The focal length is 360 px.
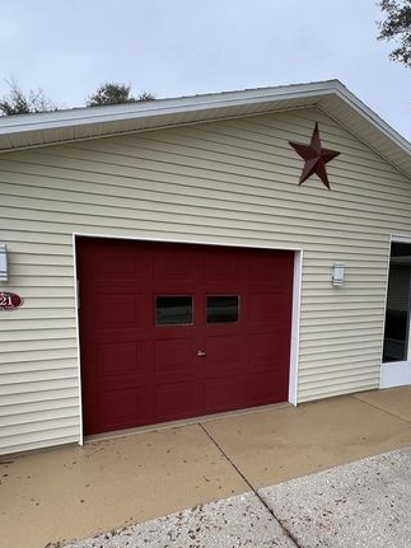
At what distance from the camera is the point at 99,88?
16.6 meters

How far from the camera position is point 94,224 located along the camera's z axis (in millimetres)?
4031

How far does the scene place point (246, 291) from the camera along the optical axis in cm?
492

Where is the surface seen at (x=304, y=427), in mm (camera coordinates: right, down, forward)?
(1258, 1948, 4311)

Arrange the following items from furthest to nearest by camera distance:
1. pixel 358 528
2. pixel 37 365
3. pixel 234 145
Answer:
1. pixel 234 145
2. pixel 37 365
3. pixel 358 528

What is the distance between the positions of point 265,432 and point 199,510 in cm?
165

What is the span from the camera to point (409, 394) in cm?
553

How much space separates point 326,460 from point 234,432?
3.75 ft

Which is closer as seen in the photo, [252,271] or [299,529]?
[299,529]

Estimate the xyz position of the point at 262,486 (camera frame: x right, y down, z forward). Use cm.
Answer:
(52, 193, 305)

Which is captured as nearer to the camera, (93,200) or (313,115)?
(93,200)

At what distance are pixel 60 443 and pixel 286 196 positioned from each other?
4090 millimetres

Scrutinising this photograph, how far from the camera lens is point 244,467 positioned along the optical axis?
339 cm

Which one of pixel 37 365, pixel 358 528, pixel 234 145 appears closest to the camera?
pixel 358 528

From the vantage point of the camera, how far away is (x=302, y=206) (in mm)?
5094

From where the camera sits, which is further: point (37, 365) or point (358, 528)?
point (37, 365)

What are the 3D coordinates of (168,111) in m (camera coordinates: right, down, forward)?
(-0.35, -1.59, 3.92)

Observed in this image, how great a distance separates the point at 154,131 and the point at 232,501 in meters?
3.83

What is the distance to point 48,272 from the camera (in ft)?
12.7

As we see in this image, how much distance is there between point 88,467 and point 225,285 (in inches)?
104

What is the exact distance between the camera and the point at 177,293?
14.9ft

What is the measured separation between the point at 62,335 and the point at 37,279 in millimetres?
624

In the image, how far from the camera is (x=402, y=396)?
5.46 metres
